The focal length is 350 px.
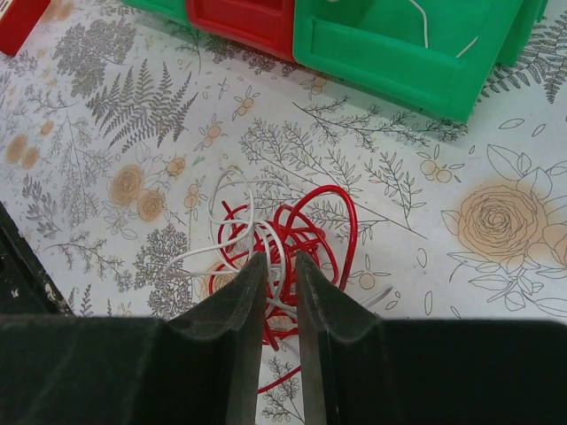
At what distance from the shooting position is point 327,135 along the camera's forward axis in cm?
24.1

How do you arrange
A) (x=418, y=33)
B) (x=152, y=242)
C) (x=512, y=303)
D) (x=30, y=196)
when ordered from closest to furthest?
(x=512, y=303)
(x=418, y=33)
(x=152, y=242)
(x=30, y=196)

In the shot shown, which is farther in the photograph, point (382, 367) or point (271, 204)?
point (271, 204)

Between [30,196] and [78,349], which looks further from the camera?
[30,196]

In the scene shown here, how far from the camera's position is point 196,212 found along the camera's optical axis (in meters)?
0.27

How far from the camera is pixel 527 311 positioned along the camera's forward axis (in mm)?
167

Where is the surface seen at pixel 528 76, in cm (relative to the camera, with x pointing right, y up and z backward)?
(14.0, 8.0, -19.7)

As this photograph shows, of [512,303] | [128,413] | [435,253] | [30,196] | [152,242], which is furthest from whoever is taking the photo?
[30,196]

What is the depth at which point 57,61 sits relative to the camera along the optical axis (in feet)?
1.43

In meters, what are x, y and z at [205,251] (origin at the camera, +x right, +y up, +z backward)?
(-0.057, -0.026, -0.256)

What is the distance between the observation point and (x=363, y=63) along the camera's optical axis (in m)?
0.20

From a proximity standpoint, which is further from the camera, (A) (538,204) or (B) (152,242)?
(B) (152,242)

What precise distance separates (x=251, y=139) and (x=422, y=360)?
25.1cm

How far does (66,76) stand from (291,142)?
33.4 centimetres

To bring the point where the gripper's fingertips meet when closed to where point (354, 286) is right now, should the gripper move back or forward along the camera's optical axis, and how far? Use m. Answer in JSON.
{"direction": "forward", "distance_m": 0.056}

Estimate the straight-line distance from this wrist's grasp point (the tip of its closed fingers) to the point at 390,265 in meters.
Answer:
0.08

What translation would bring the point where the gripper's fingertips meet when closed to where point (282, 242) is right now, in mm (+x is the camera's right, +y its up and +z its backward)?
(0, 5, -46)

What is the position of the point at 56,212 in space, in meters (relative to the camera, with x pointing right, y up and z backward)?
(-0.229, 0.003, -0.346)

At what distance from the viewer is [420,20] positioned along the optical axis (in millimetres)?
233

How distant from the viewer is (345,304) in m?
0.09

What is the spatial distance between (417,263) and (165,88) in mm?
274

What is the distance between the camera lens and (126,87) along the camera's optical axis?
357 mm

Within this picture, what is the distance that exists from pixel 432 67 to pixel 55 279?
34.8 centimetres

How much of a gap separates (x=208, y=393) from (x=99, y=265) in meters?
0.29

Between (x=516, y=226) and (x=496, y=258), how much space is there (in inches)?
0.79

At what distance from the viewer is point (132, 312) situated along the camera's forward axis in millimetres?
269

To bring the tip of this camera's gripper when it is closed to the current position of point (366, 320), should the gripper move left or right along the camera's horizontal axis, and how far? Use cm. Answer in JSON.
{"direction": "right", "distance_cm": 1.9}
